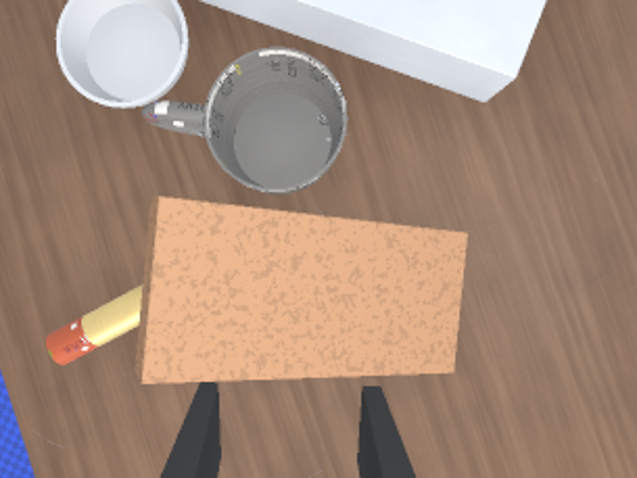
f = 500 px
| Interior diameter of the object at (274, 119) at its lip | 0.068 meters |
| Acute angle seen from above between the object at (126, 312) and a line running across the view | 28° |
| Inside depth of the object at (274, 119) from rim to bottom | 0.057 meters |
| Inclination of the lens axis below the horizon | 89° |
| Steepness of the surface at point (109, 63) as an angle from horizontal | 0° |
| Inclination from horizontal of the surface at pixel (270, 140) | 0° |
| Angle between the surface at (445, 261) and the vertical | 62° |
